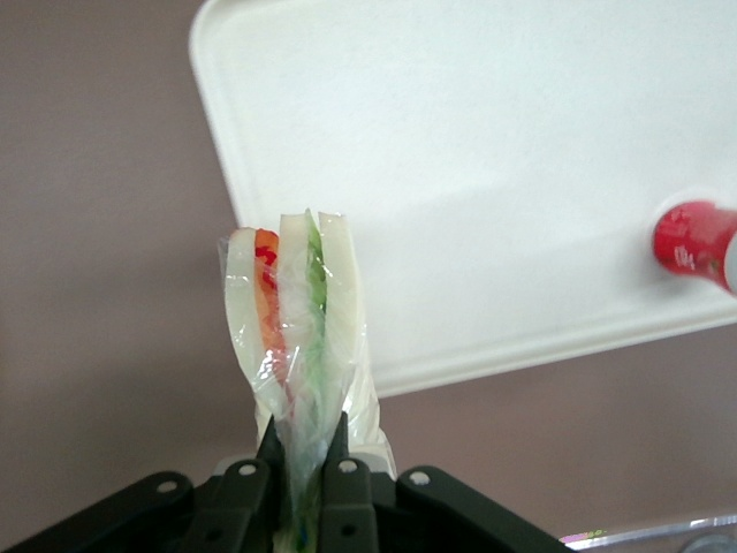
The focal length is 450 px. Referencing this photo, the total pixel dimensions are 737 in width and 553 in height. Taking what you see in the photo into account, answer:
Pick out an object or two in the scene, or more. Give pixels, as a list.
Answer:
- clear-wrapped sandwich [294,334]

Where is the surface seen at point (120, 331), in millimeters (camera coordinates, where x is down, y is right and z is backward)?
(34, -177, -314)

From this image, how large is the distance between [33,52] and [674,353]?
47.0 cm

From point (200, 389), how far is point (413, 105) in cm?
24.7

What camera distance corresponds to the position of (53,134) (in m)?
0.279

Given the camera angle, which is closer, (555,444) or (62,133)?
(62,133)

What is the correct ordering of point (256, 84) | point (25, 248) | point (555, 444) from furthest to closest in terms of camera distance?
point (555, 444)
point (25, 248)
point (256, 84)

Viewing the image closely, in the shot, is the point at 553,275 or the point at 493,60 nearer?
the point at 493,60

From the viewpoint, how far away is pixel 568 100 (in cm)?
28.0

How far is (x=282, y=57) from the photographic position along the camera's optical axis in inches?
10.58

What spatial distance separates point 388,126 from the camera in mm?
281

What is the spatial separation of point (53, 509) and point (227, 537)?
369mm

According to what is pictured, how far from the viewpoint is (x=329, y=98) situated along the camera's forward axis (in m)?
0.276

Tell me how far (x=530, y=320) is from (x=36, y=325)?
348 mm

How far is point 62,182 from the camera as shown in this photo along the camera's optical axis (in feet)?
0.942

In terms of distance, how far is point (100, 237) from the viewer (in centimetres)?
29.7

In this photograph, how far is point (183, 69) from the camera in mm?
272

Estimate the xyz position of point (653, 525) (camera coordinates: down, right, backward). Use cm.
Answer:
(20.0, 23.2, -36.5)
